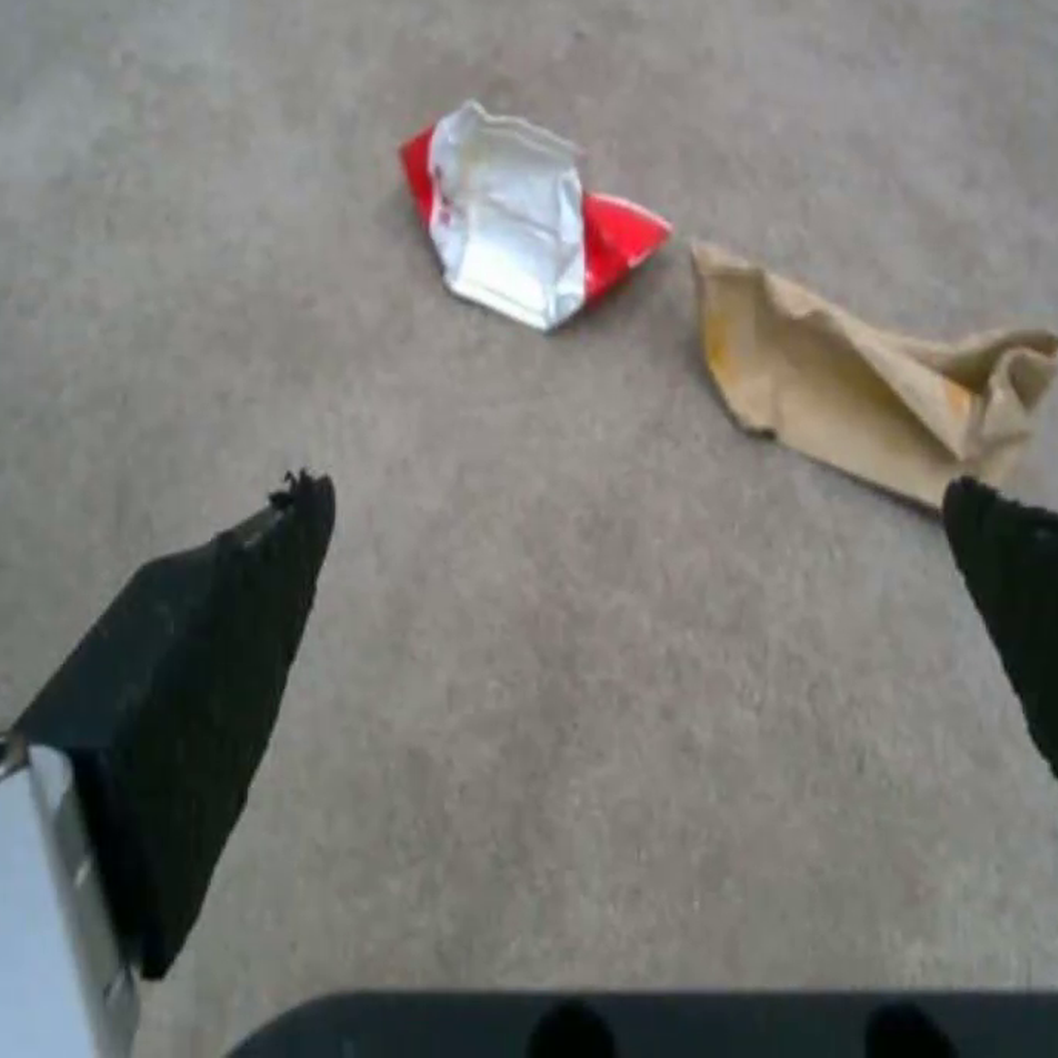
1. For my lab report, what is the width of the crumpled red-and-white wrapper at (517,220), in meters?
0.128
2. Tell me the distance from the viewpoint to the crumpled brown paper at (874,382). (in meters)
0.372
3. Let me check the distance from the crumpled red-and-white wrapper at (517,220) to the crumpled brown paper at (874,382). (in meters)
0.196
